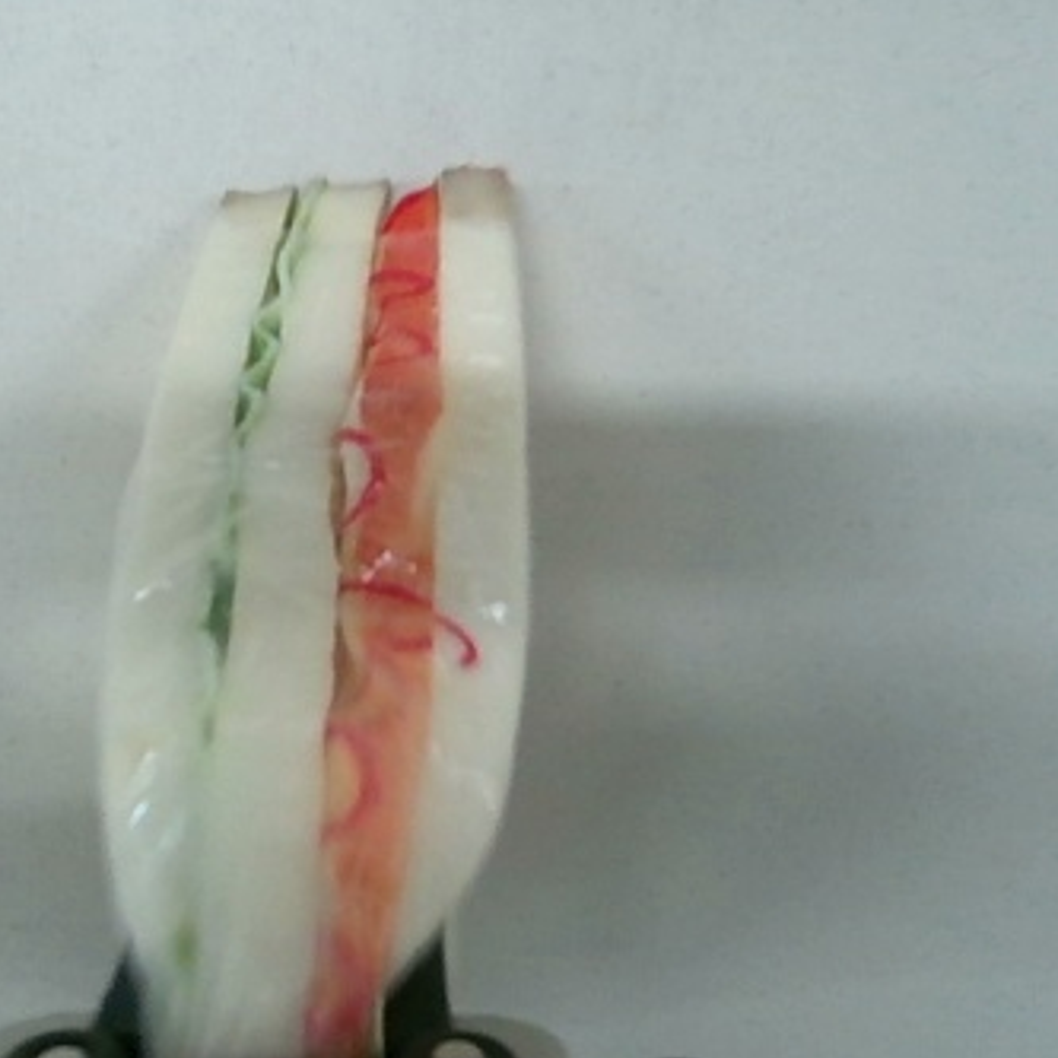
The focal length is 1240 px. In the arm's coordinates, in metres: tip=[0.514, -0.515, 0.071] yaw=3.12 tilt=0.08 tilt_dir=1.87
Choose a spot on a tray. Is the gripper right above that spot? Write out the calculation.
Tray: at (951, 420)
Spot straight below the gripper: (298, 960)
Gap right in the picture ≈ 0.112 m
Gap up in the picture ≈ 0.062 m
Picture right, in the arm's axes = (cos(yaw), sin(yaw)) = (cos(3.12), sin(3.12)) = (-1.000, 0.022)
Picture up, in the arm's axes = (-sin(yaw), cos(yaw)) = (-0.022, -1.000)
Move = gap right × picture right + gap up × picture up = 0.112 × (-1.000, 0.022) + 0.062 × (-0.022, -1.000) = (-0.113, -0.060) m
Target = tip + move = (0.514, -0.515) + (-0.113, -0.060) = (0.401, -0.575) m
Distance to move = √((-0.113)² + (-0.060)²) = 0.128 m
Lined up (within 0.02 m)? 0.128 ≥ 0.02, so no
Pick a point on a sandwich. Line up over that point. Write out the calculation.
Sandwich: at (319, 643)
Spot straight below the gripper: (298, 960)
Gap right in the picture ≈ 0.005 m
Gap up in the picture ≈ 0.050 m
Picture right, in the arm's axes = (cos(yaw), sin(yaw)) = (cos(3.12), sin(3.12)) = (-1.000, 0.022)
Picture up, in the arm's axes = (-sin(yaw), cos(yaw)) = (-0.022, -1.000)
Move = gap right × picture right + gap up × picture up = 0.005 × (-1.000, 0.022) + 0.050 × (-0.022, -1.000) = (-0.006, -0.050) m
Target = tip + move = (0.514, -0.515) + (-0.006, -0.050) = (0.508, -0.565) m
Distance to move = √((-0.006)² + (-0.050)²) = 0.050 m
Lined up before moving (within 0.02 m)? 0.050 ≥ 0.02, so no
